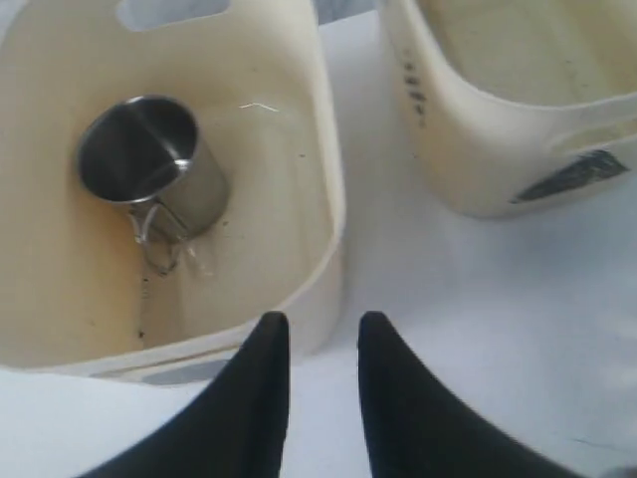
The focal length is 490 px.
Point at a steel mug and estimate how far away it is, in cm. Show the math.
Pixel: (144, 159)
Opposite edges: (106, 111), (204, 230)
Size in pixels = √((204 − 106)² + (230 − 111)²) = 154 px
Physical size ≈ 10.7 cm
Distance = focal length × physical size ÷ size in pixels = 490 × 10.7 ÷ 154 = 34.0 cm
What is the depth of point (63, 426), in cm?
32.9
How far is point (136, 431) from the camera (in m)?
0.07
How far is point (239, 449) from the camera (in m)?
0.08
